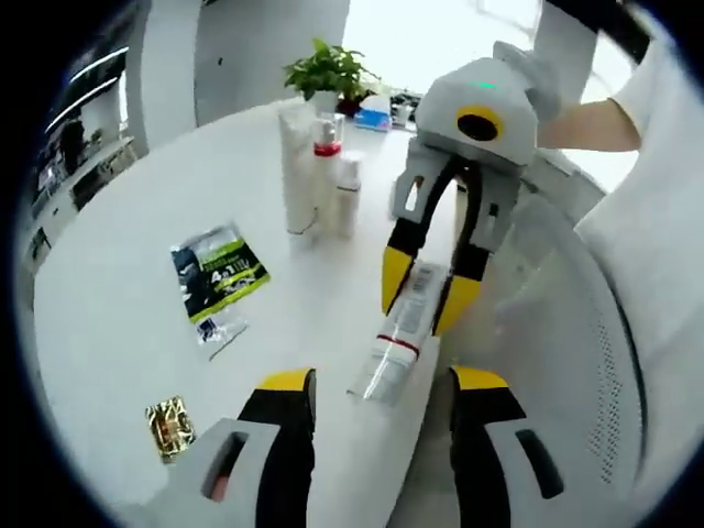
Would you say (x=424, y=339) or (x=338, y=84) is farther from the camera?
(x=338, y=84)

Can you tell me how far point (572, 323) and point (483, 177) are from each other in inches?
7.18

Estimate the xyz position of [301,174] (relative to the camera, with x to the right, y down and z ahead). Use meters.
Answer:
(-0.078, -0.104, 0.226)

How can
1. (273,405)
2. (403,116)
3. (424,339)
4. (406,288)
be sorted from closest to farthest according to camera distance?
1. (273,405)
2. (424,339)
3. (406,288)
4. (403,116)

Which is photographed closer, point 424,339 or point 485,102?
point 485,102

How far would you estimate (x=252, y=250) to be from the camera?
11.37 inches

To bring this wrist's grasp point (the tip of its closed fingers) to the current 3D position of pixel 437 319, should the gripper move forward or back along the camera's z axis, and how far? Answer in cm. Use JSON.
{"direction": "forward", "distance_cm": 3.2}

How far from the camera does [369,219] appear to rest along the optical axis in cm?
37.6

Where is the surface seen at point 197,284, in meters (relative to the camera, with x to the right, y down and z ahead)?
(-0.225, 0.016, 0.233)

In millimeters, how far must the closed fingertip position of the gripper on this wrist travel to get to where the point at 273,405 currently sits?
64

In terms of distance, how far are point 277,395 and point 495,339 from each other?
0.263 meters

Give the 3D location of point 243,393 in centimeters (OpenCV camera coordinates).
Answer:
(-12.5, 11.6, 17.3)

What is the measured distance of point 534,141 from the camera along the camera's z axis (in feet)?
0.306

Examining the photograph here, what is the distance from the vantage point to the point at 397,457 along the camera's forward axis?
161 mm

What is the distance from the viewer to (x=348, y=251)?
0.319 meters

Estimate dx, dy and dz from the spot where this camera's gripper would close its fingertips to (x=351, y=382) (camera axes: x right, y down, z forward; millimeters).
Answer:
(-20, 56, 81)

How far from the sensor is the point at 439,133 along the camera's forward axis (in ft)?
0.400

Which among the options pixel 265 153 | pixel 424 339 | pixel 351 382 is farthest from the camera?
pixel 265 153

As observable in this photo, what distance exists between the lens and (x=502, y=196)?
0.450 ft

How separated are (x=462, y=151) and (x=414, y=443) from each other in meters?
0.243

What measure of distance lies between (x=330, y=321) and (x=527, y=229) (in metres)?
0.260

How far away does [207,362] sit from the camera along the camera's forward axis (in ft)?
0.594

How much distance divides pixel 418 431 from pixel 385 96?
38.12 inches

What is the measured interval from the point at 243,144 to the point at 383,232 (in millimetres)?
556

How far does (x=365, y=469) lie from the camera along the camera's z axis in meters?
0.150

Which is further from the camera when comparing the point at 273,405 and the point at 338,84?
the point at 338,84

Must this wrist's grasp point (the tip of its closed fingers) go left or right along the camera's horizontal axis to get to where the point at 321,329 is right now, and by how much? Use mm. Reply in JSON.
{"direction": "left", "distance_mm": 54}
